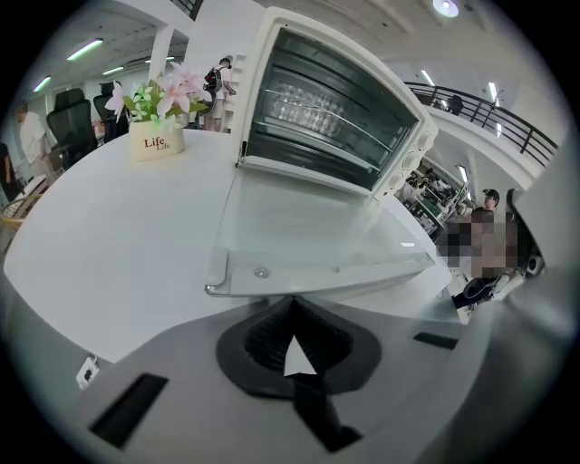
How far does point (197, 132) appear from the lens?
340 mm

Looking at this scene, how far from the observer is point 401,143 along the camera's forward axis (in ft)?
0.748

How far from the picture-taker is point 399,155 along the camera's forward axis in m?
0.241

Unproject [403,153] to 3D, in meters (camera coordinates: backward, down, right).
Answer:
(-0.232, -0.175, 0.257)

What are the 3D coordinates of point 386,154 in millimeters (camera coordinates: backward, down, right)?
(-260, -182, 229)

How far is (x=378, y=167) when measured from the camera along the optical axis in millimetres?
283

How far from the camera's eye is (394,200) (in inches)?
20.15

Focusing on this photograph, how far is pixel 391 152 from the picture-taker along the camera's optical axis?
0.829 ft

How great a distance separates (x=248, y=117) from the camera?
0.160 metres

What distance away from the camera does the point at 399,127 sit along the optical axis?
218 millimetres

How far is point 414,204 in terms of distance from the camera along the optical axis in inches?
53.49
